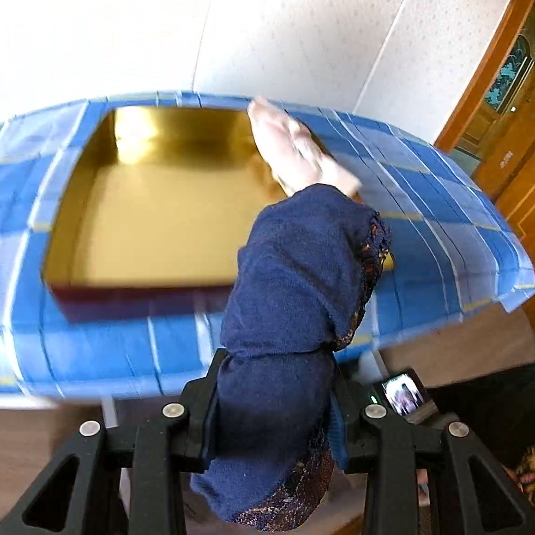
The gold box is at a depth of 275 millimetres.
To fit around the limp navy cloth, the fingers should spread 41 millimetres.
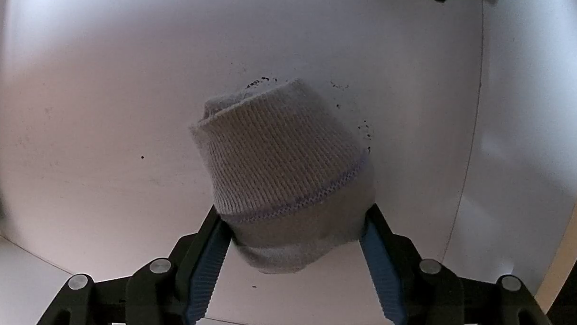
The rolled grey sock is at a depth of 96 millimetres.
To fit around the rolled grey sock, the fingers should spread 59 millimetres.
